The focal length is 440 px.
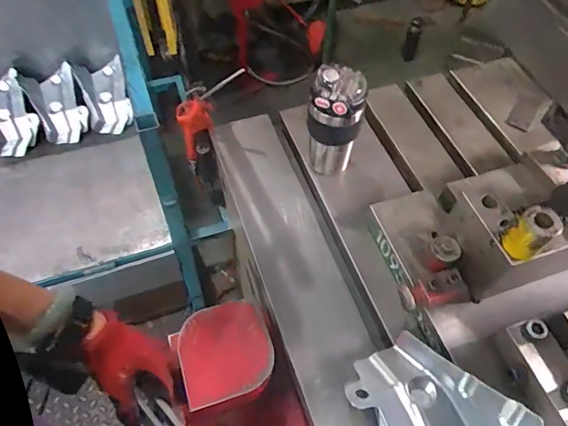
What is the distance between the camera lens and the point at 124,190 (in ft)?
3.836

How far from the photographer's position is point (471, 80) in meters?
0.879

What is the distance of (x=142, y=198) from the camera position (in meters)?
1.161

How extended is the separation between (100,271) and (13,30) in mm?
629

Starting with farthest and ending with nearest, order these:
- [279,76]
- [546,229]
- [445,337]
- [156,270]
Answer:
[279,76] → [156,270] → [445,337] → [546,229]

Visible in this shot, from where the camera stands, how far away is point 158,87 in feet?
4.277

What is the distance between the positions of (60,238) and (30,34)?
516mm

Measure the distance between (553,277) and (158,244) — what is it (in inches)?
31.95

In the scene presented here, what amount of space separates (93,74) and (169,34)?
609 mm

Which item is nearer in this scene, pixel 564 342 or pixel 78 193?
pixel 564 342

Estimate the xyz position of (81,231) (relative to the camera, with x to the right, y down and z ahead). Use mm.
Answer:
(-530, 49, 1154)

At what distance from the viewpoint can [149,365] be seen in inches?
19.82

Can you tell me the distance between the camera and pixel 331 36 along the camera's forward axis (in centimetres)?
242.3

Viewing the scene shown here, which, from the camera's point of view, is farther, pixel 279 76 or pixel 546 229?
pixel 279 76

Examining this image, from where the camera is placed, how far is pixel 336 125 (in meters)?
0.654

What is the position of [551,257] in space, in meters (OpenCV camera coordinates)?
(0.383, 0.064, 0.631)

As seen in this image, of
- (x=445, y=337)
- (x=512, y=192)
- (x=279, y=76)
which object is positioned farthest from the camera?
(x=279, y=76)

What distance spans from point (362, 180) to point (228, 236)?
0.472m

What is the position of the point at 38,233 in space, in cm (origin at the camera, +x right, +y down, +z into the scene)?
(-63.2, 5.2, 113.6)

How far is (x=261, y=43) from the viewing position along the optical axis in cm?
230.3

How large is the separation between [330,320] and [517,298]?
10.81 inches

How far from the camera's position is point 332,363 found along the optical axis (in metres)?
0.599

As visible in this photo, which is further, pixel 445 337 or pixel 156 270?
pixel 156 270
